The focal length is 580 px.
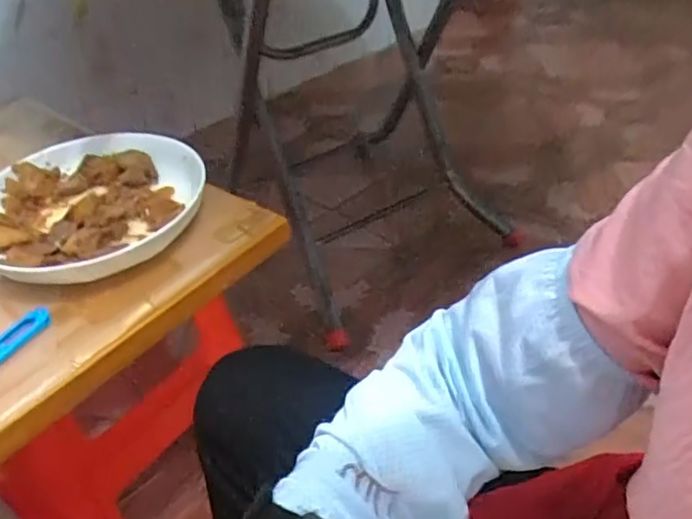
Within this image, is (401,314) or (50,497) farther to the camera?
(401,314)

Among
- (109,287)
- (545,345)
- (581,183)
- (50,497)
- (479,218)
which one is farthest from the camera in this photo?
(581,183)

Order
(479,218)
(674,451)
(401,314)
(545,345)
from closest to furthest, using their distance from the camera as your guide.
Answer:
1. (674,451)
2. (545,345)
3. (401,314)
4. (479,218)

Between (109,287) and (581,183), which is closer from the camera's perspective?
(109,287)

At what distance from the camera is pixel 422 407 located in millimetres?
306

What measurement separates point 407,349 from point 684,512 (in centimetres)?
15.7

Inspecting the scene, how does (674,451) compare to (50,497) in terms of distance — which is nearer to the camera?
(674,451)

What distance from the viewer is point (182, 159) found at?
0.58 m

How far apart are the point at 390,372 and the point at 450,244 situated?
107.0 centimetres

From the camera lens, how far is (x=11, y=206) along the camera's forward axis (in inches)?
20.46

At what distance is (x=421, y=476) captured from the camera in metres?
0.29

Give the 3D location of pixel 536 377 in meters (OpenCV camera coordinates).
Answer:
(0.093, 0.058, 0.287)

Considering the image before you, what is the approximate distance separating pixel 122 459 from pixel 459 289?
2.949 feet

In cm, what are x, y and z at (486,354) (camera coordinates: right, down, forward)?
(7.3, 5.0, 30.7)

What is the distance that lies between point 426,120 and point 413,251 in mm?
364

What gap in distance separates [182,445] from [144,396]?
0.10 metres

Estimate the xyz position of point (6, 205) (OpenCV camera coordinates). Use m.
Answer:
(-0.316, -0.050, 0.519)

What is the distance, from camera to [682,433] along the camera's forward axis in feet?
0.71

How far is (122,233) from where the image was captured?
1.621ft

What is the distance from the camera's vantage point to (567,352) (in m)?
0.28

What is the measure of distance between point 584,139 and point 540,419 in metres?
1.42

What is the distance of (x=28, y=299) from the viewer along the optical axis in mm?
443

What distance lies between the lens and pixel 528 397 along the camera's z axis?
29.4 cm
